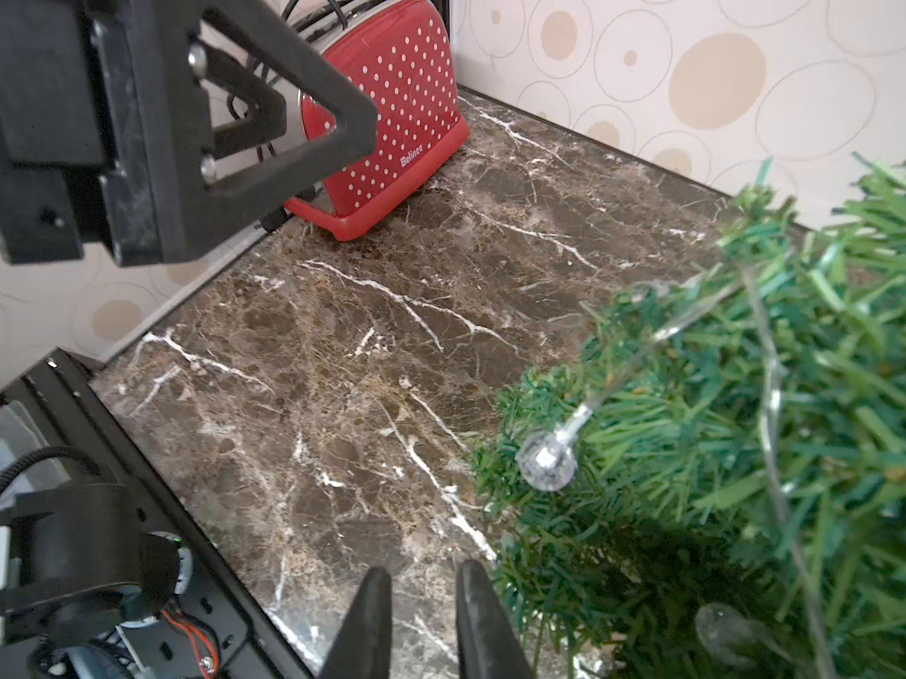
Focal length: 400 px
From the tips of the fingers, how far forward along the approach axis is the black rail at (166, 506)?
229 mm
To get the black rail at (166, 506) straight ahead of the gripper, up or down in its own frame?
down
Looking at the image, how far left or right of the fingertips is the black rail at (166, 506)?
left: 258 mm
